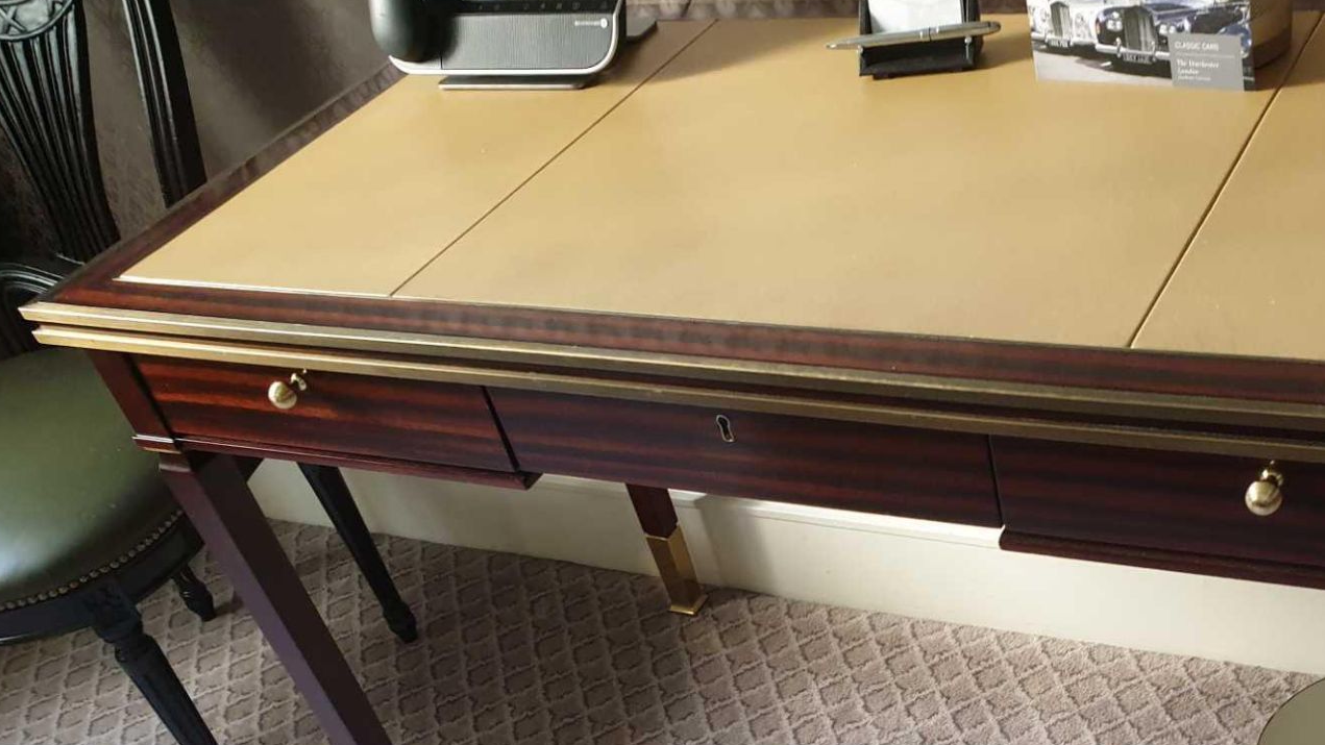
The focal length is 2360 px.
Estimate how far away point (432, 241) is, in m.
1.87
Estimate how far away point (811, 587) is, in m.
2.68
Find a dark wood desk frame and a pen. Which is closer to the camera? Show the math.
Dark wood desk frame: pixel (1014, 419), depth ≈ 162.3 cm
Pen: pixel (918, 35), depth ≈ 193.7 cm
Compare the depths: 162.3 < 193.7
Closer to the camera: dark wood desk frame
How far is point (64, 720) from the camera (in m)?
2.77
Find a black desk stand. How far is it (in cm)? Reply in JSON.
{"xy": [925, 49], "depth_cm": 195.8}
